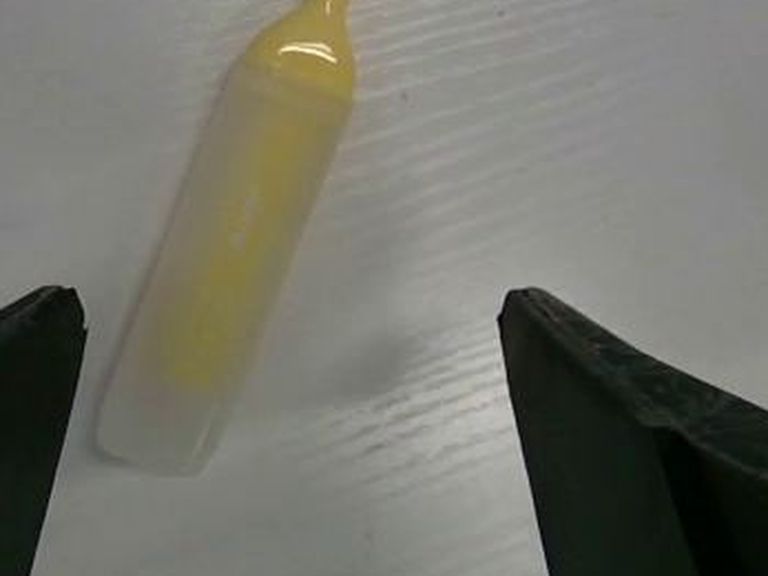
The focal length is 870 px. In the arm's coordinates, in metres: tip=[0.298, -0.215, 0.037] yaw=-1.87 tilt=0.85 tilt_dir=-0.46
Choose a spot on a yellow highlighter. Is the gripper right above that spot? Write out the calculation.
Yellow highlighter: at (275, 129)
Going straight down, the gripper lands at: (273, 286)
Gap right in the picture ≈ 0.000 m
Gap up in the picture ≈ 0.031 m
Picture right, in the arm's axes = (cos(yaw), sin(yaw)) = (cos(-1.87), sin(-1.87)) = (-0.295, -0.956)
Picture up, in the arm's axes = (-sin(yaw), cos(yaw)) = (0.956, -0.295)
Move = gap right × picture right + gap up × picture up = 0.000 × (-0.295, -0.956) + 0.031 × (0.956, -0.295) = (0.030, -0.009) m
Goal = tip + move = (0.298, -0.215) + (0.030, -0.009) = (0.328, -0.224) m
Length of the move = √(0.030² + (-0.009)²) = 0.031 m
Lined up (within 0.02 m)? 0.031 ≥ 0.02, so no
